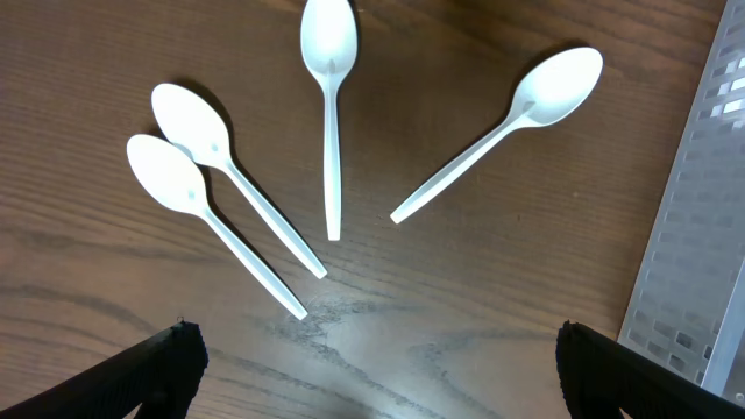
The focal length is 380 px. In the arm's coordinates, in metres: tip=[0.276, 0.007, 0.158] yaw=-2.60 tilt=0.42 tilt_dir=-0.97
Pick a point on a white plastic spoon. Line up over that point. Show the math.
White plastic spoon: at (190, 122)
Spot straight below the gripper: (380, 250)
Offset right in the image ≈ -0.129 m
Offset up in the image ≈ 0.086 m
Image right, in the arm's axes = (cos(yaw), sin(yaw)) = (cos(-2.60), sin(-2.60)) = (-0.857, -0.516)
Image up, in the arm's axes = (-sin(yaw), cos(yaw)) = (0.516, -0.857)
Move = offset right * image right + offset up * image up = -0.129 * (-0.857, -0.516) + 0.086 * (0.516, -0.857) = (0.155, -0.007) m
New position = tip + move = (0.276, 0.007) + (0.155, -0.007) = (0.431, 0.000) m
Length of the move = sqrt(0.155^2 + (-0.007)^2) = 0.155 m
Lined up already (within 0.02 m)? 0.155 >= 0.02, so no
